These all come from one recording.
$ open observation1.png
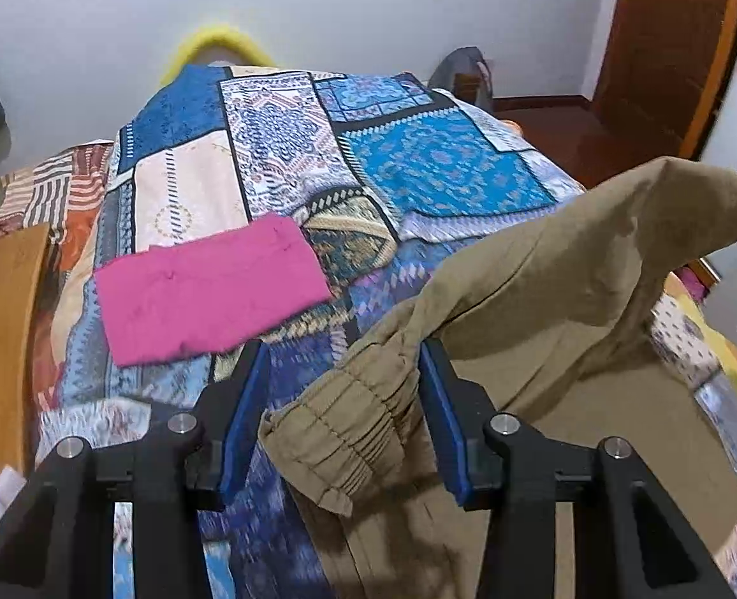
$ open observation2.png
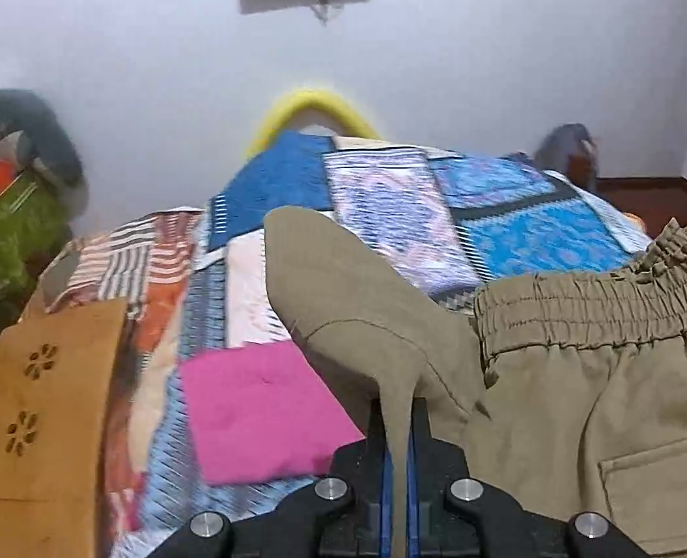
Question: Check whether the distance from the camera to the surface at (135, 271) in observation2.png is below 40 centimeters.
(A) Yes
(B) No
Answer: B

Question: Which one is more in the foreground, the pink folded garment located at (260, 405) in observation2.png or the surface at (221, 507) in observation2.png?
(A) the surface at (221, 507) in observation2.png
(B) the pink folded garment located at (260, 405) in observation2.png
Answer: A

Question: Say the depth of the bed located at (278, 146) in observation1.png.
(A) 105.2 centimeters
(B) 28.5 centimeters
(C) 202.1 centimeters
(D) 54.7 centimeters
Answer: D

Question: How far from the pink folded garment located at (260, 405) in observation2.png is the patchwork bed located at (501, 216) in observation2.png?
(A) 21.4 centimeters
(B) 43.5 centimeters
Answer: B

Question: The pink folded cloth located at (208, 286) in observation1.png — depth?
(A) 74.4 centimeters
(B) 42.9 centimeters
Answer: B

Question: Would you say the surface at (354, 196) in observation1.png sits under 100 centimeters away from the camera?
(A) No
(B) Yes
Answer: B

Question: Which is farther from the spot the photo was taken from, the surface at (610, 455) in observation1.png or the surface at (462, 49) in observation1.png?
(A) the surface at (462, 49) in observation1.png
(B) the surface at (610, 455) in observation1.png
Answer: A

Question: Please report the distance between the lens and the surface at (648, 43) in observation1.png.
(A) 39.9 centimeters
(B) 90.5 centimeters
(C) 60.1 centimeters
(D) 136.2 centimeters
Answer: D

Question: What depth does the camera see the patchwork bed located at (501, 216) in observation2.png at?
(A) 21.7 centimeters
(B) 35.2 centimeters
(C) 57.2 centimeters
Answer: C

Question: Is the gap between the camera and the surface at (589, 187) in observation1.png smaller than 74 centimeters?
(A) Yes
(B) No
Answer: B

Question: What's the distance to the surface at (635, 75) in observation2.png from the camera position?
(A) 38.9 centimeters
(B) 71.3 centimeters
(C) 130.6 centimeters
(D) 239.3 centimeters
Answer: C

